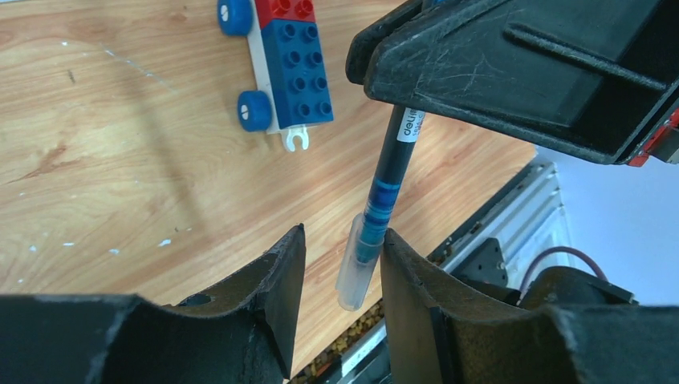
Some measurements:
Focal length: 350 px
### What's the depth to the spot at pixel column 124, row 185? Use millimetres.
201 mm.

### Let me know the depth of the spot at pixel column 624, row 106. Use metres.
0.096 m.

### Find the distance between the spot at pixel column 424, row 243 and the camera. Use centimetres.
35.4 cm.

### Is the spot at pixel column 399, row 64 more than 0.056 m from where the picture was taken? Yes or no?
Yes.

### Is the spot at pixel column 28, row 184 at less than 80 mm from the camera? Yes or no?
No.

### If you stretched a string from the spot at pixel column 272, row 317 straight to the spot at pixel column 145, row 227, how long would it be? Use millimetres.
162 mm.

